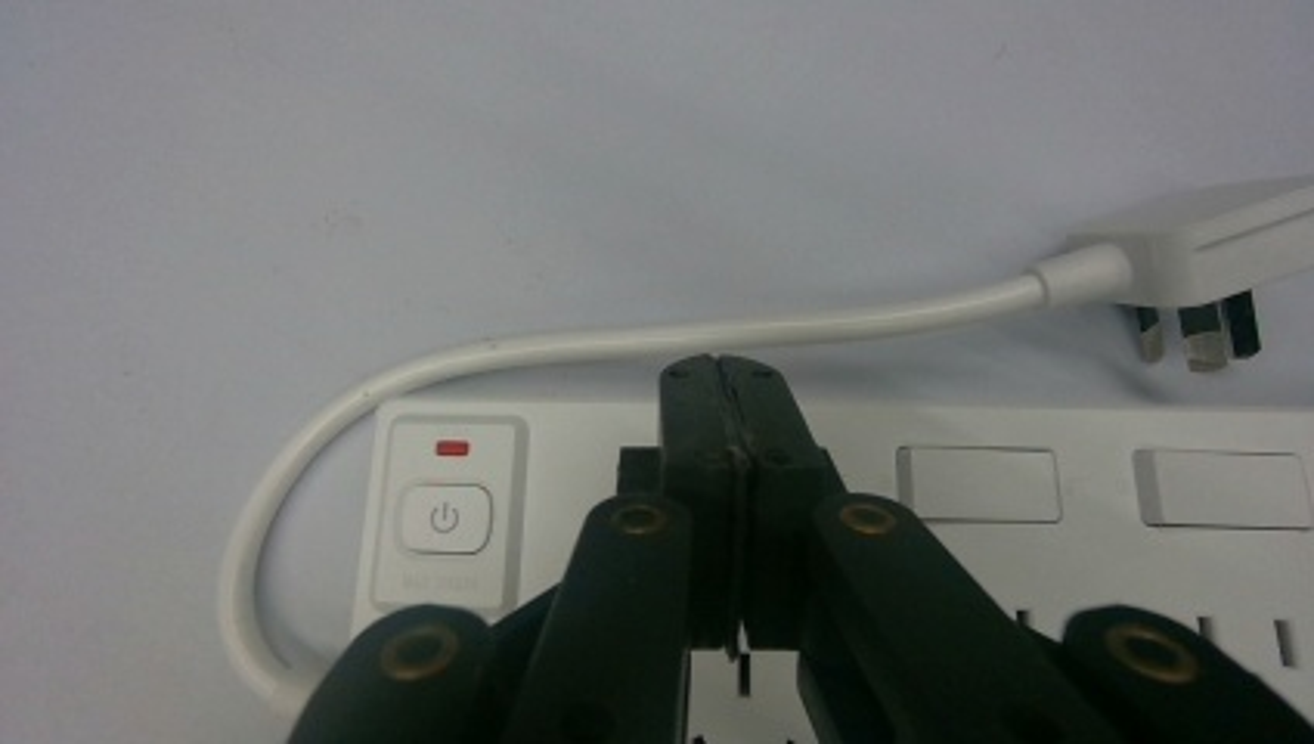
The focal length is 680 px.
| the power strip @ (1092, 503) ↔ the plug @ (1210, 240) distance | 53mm. |
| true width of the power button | 18mm. |
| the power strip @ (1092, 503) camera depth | 119mm. |
